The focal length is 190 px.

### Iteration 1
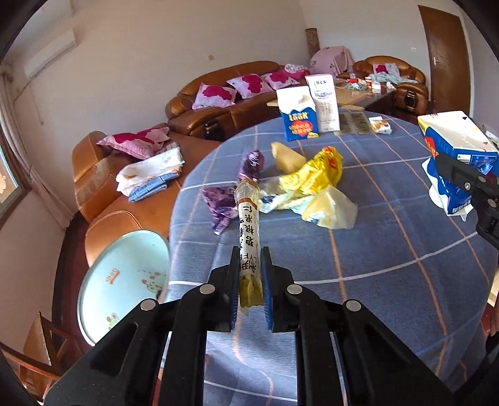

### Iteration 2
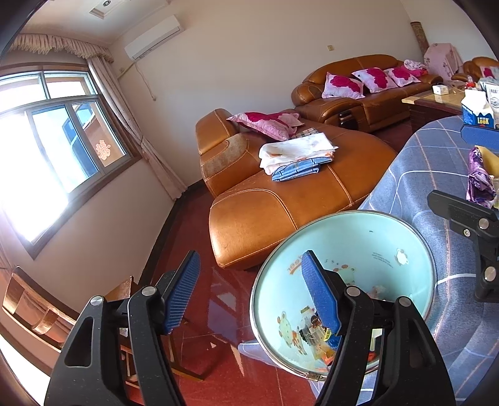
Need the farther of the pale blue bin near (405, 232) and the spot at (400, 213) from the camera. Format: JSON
{"value": "spot at (400, 213)"}

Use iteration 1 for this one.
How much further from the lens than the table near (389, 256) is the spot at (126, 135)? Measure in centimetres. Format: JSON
{"value_cm": 103.8}

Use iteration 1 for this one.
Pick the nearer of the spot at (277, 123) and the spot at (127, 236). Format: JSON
{"value": "spot at (127, 236)"}

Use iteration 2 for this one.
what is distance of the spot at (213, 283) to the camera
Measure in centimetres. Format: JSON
{"value_cm": 111.6}

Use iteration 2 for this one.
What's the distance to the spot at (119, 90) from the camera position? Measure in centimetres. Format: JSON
{"value_cm": 172.7}

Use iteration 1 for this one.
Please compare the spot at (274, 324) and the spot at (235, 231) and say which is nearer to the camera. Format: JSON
{"value": "spot at (274, 324)"}

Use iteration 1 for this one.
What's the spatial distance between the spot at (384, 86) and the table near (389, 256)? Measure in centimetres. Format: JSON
{"value_cm": 226.0}

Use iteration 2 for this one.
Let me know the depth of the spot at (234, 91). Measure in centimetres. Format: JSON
{"value_cm": 210.8}

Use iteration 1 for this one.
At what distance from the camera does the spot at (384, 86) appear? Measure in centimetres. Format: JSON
{"value_cm": 139.8}

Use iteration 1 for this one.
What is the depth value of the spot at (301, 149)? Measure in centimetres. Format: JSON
{"value_cm": 34.4}

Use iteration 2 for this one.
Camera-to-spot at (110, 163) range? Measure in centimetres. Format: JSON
{"value_cm": 165.7}

